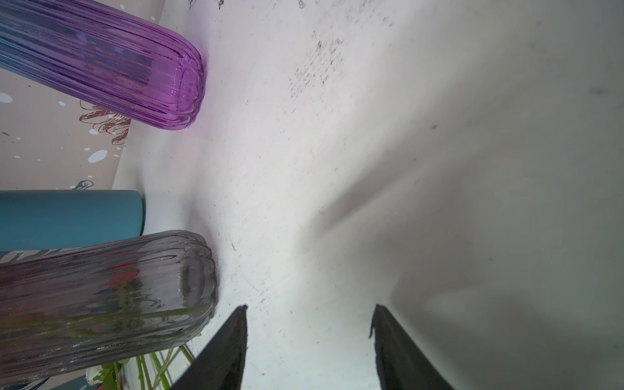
Prompt: How far from the camera would you say the purple vase seen at (76, 45) is in centimeters? No need to be exact.
Response: 20 centimetres

Prompt: which way to nudge the arm for the purple vase seen at (76, 45), left or right
Response: left

Prompt: As viewed from the wrist camera, by how much is the purple vase seen at (76, 45) above or below the gripper's line in centimeters? No need to be exact.
Response: 11 centimetres up

